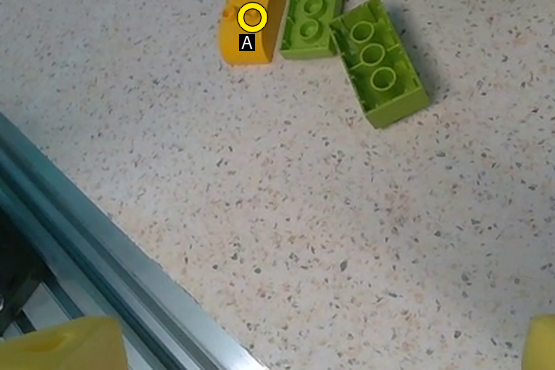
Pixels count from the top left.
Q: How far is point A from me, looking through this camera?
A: 12.8 inches
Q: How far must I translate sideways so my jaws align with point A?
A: 1.5 inches to the left
